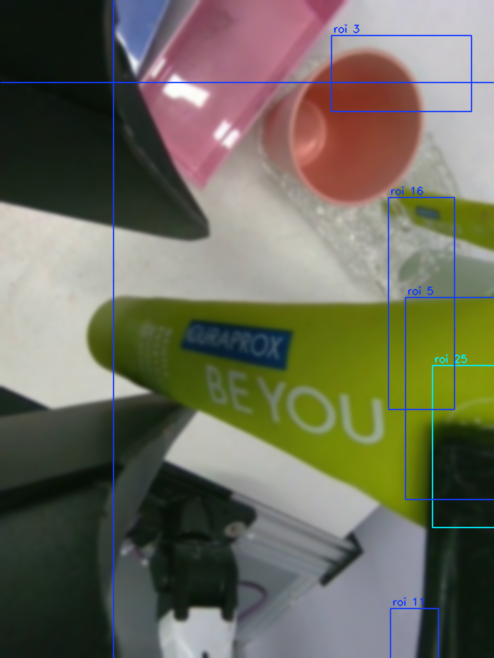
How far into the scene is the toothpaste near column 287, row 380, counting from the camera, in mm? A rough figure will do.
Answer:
Approx. 80 millimeters.
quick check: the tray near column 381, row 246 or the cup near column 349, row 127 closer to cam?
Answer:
The cup.
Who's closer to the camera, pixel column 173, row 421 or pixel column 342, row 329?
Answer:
Pixel column 342, row 329.
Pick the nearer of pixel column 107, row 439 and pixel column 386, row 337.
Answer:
Pixel column 386, row 337.
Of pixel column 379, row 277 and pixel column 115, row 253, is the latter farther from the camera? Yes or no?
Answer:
No.
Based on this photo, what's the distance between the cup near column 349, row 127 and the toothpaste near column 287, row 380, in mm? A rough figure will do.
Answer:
Approx. 309 millimeters.
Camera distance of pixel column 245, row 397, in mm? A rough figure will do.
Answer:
Approx. 90 millimeters.
